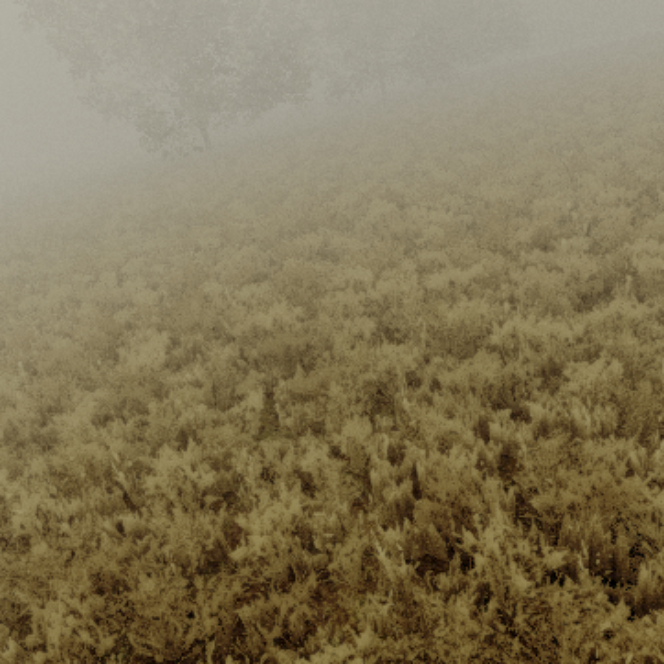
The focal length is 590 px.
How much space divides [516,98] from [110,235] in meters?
19.4

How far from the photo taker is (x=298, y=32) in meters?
33.7

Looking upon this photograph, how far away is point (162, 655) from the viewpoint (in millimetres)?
3793

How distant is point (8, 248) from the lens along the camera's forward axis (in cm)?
1681

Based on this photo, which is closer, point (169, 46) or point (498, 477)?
point (498, 477)

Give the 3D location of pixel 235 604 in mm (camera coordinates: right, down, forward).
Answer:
(-717, 1950, 4299)

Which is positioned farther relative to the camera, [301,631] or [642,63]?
[642,63]

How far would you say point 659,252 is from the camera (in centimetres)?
780

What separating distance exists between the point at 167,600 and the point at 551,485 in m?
2.88

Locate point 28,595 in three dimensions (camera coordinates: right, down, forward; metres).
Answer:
(-2.20, 1.89, 4.11)

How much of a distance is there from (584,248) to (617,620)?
255 inches

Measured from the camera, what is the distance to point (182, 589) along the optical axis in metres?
4.17

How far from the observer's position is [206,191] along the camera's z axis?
19.5 m

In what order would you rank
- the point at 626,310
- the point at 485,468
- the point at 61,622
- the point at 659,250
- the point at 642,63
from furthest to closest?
the point at 642,63
the point at 659,250
the point at 626,310
the point at 485,468
the point at 61,622

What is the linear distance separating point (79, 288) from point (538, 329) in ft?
29.2

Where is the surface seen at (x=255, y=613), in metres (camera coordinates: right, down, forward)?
(-0.53, 1.87, 4.00)

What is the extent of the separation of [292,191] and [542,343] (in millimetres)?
10935

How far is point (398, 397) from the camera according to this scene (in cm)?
617

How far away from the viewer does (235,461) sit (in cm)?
522

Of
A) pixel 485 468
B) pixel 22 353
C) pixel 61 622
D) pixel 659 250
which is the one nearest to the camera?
pixel 61 622

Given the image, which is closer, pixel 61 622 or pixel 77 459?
pixel 61 622
